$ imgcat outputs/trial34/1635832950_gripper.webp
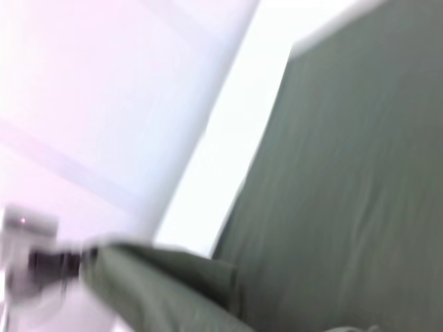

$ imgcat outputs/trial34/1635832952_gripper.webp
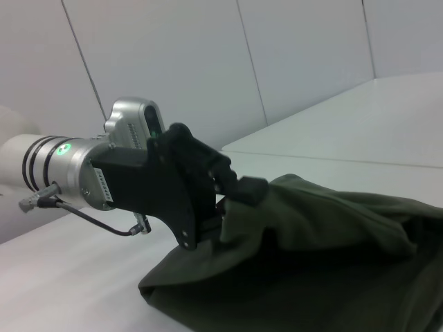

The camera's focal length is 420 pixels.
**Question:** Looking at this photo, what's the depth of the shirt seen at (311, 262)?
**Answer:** I'd say 16 inches.

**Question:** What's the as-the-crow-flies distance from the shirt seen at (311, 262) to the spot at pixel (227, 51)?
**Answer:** ~29 inches

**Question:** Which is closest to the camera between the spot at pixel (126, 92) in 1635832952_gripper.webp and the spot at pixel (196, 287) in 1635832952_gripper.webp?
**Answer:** the spot at pixel (196, 287) in 1635832952_gripper.webp

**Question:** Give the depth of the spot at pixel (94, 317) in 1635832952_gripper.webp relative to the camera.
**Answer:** Its depth is about 17 inches.

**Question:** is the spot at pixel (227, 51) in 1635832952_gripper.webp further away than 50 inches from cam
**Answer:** Nope.

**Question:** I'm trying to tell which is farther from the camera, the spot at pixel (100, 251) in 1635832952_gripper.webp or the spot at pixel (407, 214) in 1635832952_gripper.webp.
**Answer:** The spot at pixel (100, 251) in 1635832952_gripper.webp is more distant.

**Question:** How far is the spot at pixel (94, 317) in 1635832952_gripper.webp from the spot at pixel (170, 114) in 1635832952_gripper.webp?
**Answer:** Around 24 inches.

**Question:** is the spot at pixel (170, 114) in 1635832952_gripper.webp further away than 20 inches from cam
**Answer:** Yep.

